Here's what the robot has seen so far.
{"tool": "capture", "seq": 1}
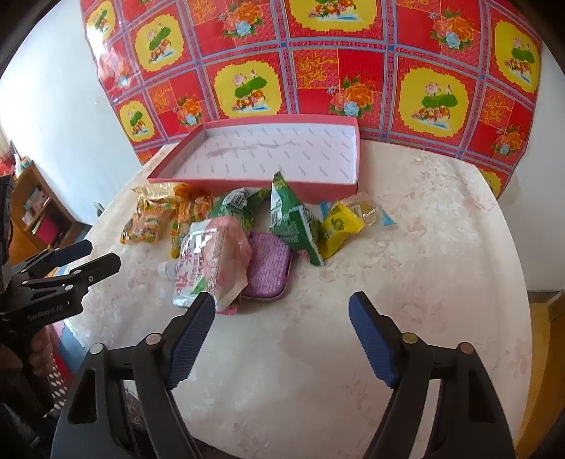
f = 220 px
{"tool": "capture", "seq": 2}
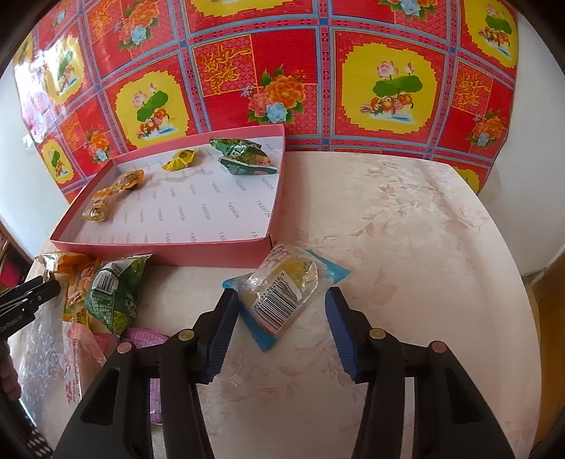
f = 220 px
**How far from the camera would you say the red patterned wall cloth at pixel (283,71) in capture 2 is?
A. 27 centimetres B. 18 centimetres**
B

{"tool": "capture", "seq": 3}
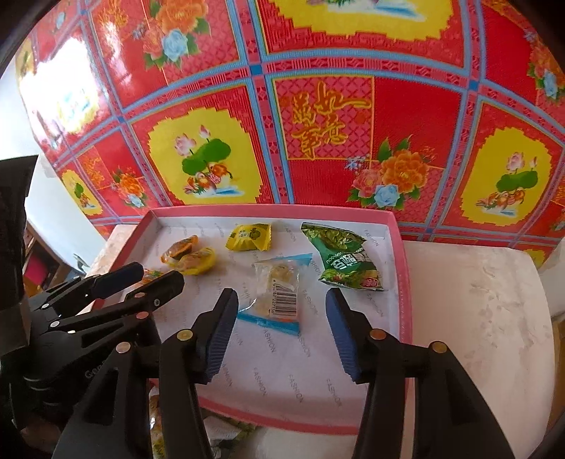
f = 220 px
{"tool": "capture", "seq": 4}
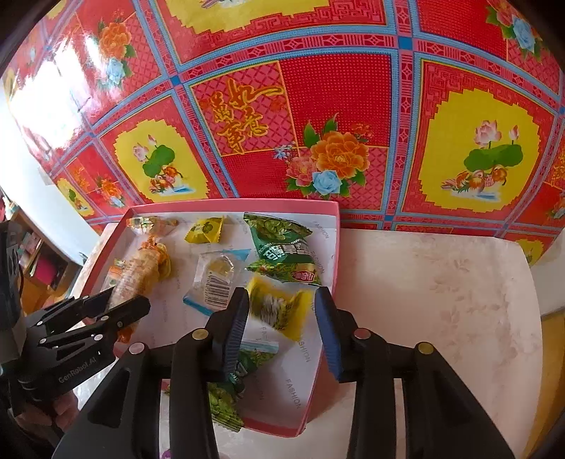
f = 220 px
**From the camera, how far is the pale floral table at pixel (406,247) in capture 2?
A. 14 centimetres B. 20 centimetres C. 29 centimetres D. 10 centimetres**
A

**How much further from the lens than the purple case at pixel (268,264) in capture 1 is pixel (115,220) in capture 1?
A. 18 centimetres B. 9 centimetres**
B

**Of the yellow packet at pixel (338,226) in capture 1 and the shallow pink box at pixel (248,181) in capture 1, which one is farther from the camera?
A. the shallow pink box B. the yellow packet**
A

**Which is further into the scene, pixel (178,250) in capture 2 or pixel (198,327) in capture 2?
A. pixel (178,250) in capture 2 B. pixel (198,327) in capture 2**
A

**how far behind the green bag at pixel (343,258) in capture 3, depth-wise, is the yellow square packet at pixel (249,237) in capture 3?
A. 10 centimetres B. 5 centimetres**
B

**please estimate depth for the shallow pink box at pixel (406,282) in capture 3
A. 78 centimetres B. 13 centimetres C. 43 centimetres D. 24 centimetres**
B

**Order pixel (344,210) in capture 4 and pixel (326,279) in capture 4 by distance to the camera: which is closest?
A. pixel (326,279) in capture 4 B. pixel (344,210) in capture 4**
A

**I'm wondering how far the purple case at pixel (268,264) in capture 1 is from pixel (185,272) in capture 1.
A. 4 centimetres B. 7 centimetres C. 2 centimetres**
B

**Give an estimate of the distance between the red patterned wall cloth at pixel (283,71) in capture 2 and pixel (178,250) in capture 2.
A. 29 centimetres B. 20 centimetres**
B

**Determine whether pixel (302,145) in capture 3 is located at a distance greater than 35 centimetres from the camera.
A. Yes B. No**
B

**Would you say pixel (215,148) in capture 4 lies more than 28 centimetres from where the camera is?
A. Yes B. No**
B

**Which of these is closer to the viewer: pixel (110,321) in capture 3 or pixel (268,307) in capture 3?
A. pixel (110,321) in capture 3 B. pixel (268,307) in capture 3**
A

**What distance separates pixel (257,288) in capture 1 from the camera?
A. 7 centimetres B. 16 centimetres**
B

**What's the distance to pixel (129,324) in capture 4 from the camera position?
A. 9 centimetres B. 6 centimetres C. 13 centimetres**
C

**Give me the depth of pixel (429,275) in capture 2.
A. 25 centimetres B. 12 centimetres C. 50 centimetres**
B

